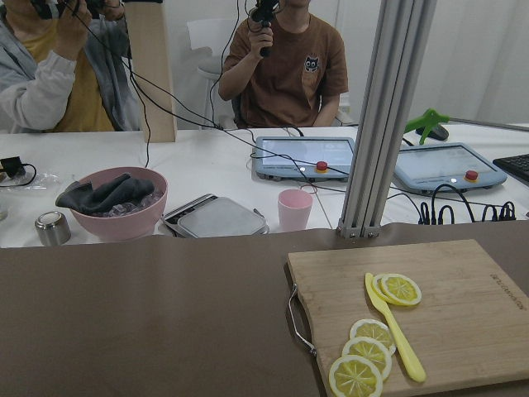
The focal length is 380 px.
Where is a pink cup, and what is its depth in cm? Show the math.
Location: (294, 202)
Endpoints: (278, 210), (310, 210)
Size in pixels = 310 − 278 = 32 px
True size ≈ 6.4 cm
Depth = focal length × true size ÷ size in pixels = 380 × 6.4 ÷ 32 = 76.0 cm
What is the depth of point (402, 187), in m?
1.009
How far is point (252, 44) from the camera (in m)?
1.180
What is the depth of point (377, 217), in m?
0.648
